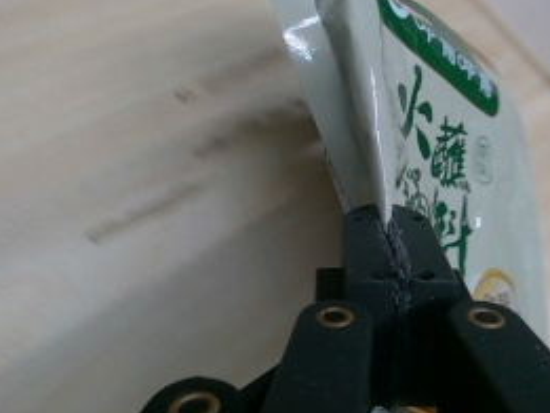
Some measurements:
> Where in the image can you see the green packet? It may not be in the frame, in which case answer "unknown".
(433, 121)
